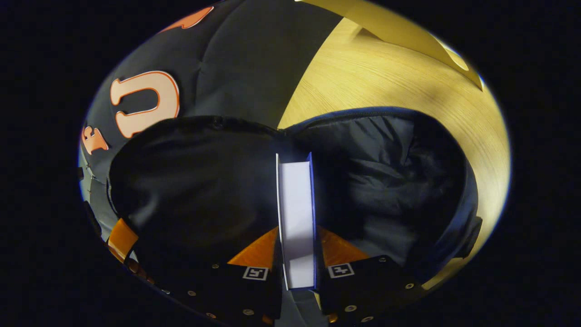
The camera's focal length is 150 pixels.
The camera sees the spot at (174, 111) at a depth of 32.8 centimeters.
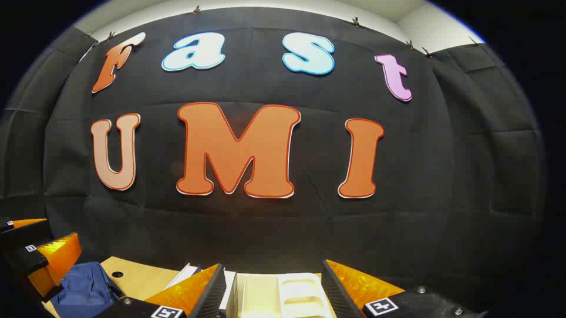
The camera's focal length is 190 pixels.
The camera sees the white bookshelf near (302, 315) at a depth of 24.8 centimeters.
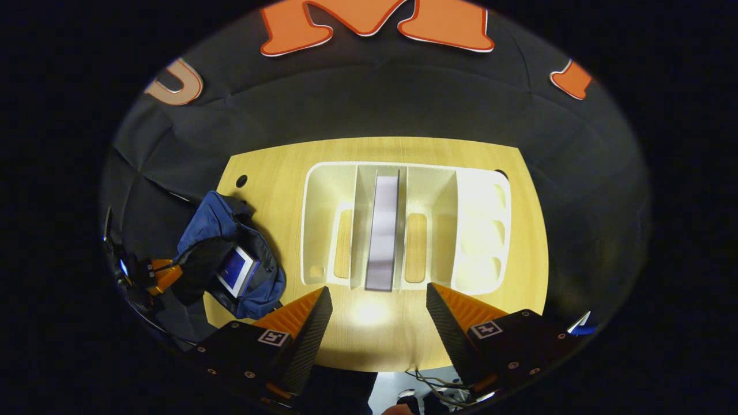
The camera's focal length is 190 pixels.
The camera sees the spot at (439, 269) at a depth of 33.3 centimeters.
